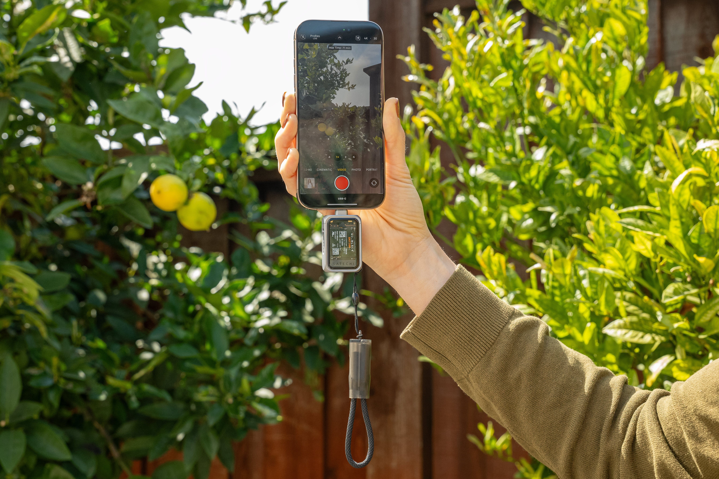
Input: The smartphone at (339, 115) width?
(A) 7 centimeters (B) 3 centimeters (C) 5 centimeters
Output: A
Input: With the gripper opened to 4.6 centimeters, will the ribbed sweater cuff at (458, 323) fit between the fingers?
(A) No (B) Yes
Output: A
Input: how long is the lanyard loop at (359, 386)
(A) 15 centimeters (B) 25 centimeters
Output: A
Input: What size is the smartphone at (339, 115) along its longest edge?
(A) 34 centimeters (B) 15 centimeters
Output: B
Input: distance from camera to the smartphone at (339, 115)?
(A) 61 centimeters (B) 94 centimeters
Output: A
